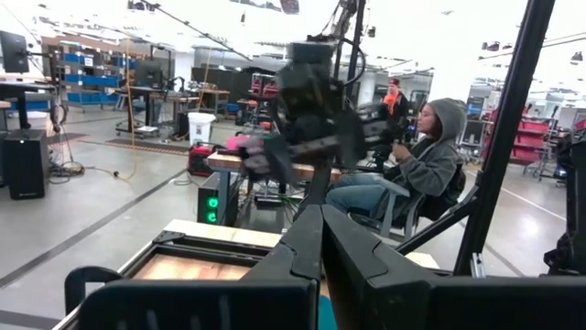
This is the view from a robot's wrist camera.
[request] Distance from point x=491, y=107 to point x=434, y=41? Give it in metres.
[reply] 1.59 metres
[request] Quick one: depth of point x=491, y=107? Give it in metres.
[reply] 5.10 metres
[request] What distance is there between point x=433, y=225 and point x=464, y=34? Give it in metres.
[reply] 5.03 metres
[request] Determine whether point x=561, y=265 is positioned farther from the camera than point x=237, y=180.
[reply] No
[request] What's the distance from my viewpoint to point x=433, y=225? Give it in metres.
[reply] 0.66 metres
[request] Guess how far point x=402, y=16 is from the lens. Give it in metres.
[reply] 4.60 metres
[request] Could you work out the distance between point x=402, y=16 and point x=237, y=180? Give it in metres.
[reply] 4.01 metres
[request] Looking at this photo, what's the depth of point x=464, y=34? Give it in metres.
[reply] 4.55 metres
